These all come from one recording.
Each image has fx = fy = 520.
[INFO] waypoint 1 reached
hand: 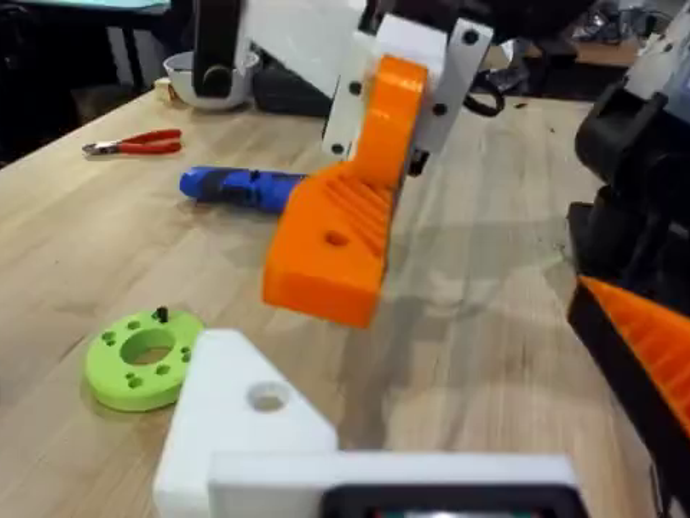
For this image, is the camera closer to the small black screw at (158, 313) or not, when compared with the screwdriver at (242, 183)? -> yep
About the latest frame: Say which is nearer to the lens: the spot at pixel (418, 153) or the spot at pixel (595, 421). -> spot at pixel (418, 153)
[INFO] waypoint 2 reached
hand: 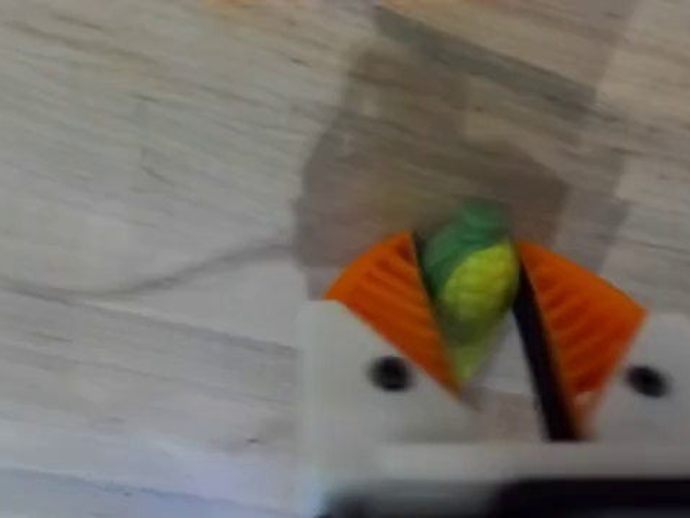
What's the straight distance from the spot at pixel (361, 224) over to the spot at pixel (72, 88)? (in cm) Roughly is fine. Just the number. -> 10
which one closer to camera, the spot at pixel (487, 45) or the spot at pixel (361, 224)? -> spot at pixel (487, 45)
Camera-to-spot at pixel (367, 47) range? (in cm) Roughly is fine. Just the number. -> 16
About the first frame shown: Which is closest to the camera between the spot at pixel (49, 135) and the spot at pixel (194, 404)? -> spot at pixel (194, 404)
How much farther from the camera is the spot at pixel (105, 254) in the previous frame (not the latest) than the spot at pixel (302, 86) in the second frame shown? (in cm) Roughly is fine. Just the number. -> 35
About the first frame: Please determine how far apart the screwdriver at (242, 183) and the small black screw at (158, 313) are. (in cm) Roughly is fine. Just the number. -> 21
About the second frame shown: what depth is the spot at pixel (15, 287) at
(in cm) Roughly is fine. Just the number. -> 19
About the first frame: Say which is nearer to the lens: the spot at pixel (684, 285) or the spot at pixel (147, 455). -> spot at pixel (147, 455)
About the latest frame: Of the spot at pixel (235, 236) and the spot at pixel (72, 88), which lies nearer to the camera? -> spot at pixel (72, 88)
